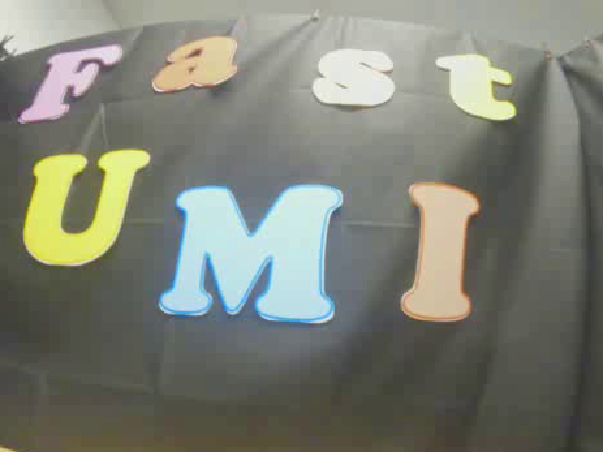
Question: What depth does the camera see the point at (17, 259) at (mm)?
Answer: 817 mm.

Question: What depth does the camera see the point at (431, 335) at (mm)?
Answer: 798 mm.

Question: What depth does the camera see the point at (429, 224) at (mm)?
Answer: 891 mm.

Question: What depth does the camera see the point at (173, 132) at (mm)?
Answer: 981 mm.

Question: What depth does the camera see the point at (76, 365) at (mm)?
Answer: 731 mm.

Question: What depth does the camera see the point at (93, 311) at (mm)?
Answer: 780 mm.

